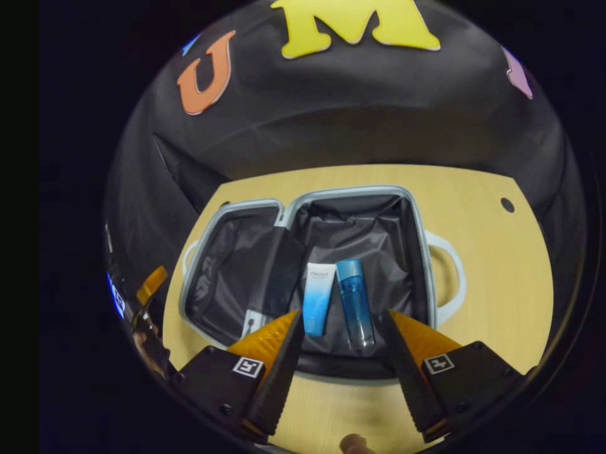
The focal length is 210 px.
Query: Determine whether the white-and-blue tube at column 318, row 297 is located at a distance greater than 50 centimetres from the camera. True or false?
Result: False.
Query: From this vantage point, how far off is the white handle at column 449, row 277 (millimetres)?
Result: I'd estimate 284 millimetres.
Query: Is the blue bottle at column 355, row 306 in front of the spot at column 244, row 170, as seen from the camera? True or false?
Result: True.
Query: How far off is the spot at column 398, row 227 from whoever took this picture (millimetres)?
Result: About 324 millimetres from the camera.
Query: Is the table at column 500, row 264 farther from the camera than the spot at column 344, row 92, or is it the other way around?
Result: It would be the spot at column 344, row 92.
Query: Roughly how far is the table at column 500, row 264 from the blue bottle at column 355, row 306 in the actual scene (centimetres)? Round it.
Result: It's about 31 centimetres.
